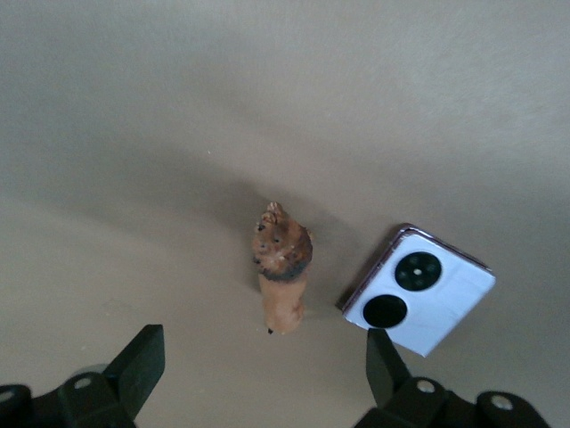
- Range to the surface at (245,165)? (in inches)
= 9.1
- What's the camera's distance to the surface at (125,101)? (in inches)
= 8.7
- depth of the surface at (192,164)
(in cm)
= 23.3
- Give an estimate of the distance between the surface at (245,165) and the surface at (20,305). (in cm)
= 24.4
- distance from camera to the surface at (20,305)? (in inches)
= 11.8
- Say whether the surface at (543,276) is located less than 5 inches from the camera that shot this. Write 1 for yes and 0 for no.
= 0
